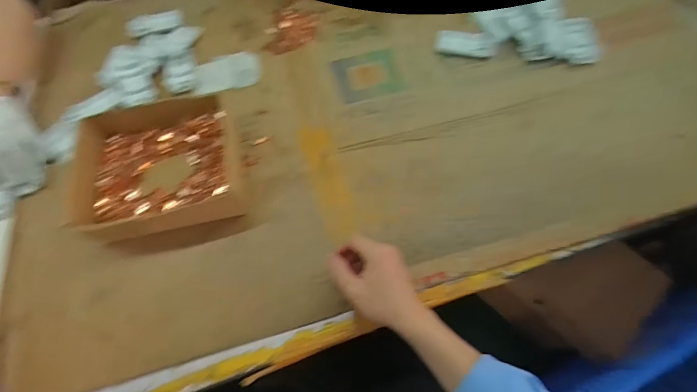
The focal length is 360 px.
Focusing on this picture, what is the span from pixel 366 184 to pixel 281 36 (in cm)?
34.1

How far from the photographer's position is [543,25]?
57.7 centimetres

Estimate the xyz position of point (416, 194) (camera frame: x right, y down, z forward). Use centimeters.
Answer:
(9.2, -0.2, 48.9)

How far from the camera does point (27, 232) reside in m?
0.510

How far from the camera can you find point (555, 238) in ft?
1.512

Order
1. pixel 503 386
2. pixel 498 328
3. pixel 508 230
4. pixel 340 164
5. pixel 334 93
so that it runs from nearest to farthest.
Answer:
pixel 503 386 < pixel 508 230 < pixel 340 164 < pixel 334 93 < pixel 498 328

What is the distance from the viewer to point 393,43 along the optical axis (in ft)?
2.066

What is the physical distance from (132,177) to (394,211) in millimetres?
390

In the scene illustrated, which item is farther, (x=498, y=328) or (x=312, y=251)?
(x=498, y=328)

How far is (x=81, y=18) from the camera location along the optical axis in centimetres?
70.8

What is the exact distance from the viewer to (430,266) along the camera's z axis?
467mm

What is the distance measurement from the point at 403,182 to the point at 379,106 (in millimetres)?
149

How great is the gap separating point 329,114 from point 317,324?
1.040 feet

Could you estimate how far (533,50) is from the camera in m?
0.569

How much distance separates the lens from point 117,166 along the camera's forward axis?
53.3 centimetres

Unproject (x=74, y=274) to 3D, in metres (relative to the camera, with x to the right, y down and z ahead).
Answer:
(-0.370, 0.106, 0.485)

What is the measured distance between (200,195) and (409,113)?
0.334 metres

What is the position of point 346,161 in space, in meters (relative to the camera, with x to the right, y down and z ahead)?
(-0.003, -0.051, 0.532)

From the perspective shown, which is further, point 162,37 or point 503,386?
point 162,37

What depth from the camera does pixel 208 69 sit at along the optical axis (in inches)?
24.86

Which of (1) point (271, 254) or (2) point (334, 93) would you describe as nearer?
(1) point (271, 254)

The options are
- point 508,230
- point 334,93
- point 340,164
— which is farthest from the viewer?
point 334,93

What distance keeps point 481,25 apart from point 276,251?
1.657 ft
